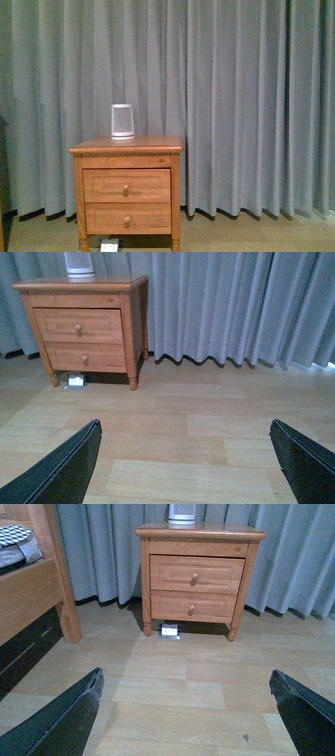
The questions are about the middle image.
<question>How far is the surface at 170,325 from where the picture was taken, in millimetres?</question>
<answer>That's 1164 mm.</answer>
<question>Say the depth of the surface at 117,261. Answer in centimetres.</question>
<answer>It's roughly 104.2 cm from the lens.</answer>
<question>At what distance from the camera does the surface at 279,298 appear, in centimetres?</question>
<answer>103.9 cm or so.</answer>
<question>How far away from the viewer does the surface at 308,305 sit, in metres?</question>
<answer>1.021 m or so.</answer>
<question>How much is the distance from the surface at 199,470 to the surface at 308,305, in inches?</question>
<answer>Looks like 37.6 in.</answer>
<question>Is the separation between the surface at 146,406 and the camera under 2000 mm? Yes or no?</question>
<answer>yes</answer>
